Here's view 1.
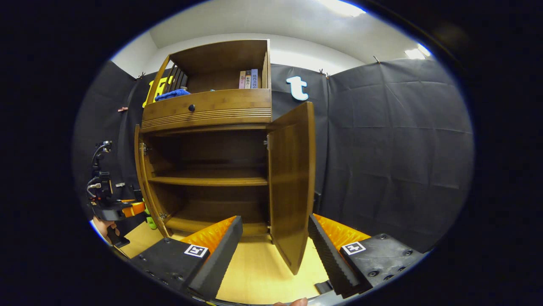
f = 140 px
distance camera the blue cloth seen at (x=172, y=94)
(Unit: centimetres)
About 41.0 centimetres
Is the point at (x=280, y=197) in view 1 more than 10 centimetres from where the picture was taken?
Yes
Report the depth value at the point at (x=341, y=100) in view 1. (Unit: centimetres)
About 105.6 centimetres
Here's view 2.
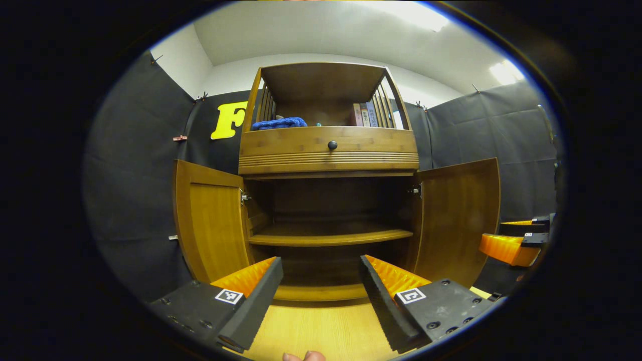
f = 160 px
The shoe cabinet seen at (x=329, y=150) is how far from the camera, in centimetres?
About 45.4 centimetres
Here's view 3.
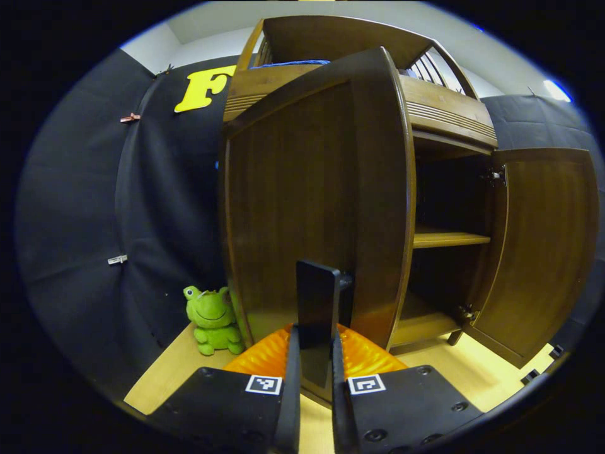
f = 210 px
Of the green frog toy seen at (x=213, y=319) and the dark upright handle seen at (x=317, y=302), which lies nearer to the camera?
The dark upright handle
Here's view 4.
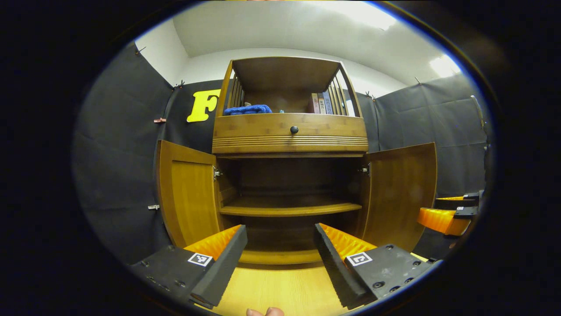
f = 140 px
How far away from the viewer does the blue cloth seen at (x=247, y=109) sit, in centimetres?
About 52.3 centimetres
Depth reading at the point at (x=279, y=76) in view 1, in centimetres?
About 107.0 centimetres
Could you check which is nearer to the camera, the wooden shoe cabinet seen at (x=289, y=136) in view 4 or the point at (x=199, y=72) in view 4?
The wooden shoe cabinet seen at (x=289, y=136) in view 4
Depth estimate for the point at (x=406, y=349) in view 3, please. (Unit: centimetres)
About 40.6 centimetres
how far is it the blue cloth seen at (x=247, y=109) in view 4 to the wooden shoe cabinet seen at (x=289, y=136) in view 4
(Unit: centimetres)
About 22.2 centimetres
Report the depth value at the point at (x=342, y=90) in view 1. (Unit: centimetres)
About 103.6 centimetres
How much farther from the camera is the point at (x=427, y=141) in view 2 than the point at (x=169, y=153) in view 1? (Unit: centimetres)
43.2 centimetres
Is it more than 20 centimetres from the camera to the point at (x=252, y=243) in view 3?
Yes
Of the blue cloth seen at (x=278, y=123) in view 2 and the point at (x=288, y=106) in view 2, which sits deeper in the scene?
The point at (x=288, y=106) in view 2
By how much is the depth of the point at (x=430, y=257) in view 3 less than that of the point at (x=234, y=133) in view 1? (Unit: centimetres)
22.8 centimetres
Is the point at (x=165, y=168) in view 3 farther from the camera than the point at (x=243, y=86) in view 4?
No
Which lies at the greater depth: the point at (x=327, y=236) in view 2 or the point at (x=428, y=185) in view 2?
The point at (x=327, y=236) in view 2
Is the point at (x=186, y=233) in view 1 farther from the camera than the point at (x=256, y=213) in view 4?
Yes
